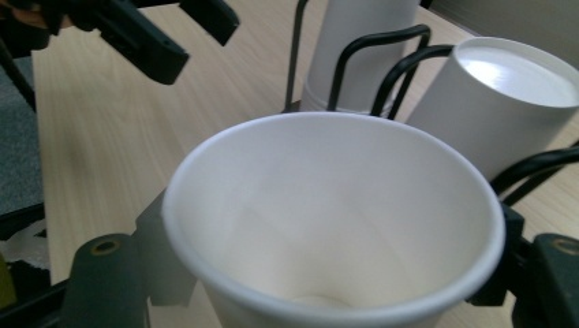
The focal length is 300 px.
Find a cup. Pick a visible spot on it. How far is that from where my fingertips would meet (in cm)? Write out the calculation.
Where the fingertips would meet: pixel (312, 186), depth ≈ 11.2 cm
Cup: pixel (333, 219), depth ≈ 10.1 cm
Ahead = object depth - fingertip depth = 10.1 - 11.2 = -1.1 cm
Right of the fingertips ≈ 0.7 cm
Down from the fingertips ≈ 1.0 cm
Straight-line distance = √(ahead² + right² + down²) = √((-1.1)² + 0.7² + 1.0²) = 1.6 cm
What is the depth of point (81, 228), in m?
0.214
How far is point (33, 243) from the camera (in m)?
0.271
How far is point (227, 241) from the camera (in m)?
0.088
